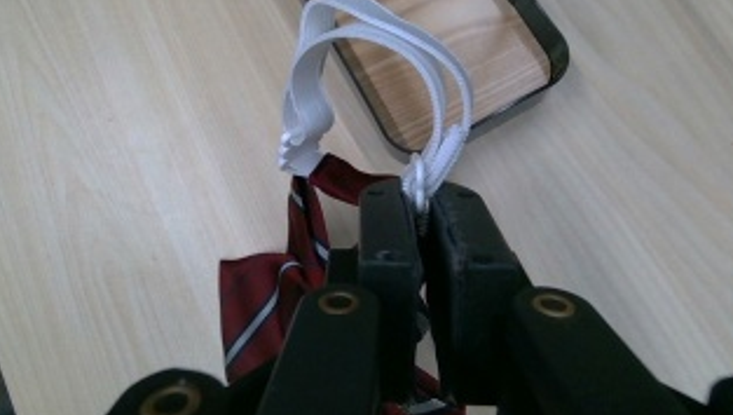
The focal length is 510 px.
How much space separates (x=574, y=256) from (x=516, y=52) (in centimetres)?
10.9

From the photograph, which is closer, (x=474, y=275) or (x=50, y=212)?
(x=474, y=275)

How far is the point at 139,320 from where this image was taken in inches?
10.40

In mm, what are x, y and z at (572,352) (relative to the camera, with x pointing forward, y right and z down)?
(63, 25, 18)

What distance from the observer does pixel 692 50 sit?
0.268 metres

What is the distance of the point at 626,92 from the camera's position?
267mm

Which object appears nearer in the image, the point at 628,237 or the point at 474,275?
the point at 474,275

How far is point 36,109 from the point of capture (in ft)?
0.929

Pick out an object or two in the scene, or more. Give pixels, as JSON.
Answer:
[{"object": "white strap", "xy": [312, 78]}, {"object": "striped bow tie", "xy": [261, 301]}]

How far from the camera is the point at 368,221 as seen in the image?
0.092 metres

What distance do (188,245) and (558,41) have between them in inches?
8.53

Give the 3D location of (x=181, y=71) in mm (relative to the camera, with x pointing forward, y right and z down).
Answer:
(281, -104, -76)

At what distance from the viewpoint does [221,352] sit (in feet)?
0.853

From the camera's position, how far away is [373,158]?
0.269 meters

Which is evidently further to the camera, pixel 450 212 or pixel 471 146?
pixel 471 146

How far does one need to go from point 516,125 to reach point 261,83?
140mm

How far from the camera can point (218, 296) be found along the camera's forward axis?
0.262m

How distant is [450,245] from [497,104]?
193 millimetres
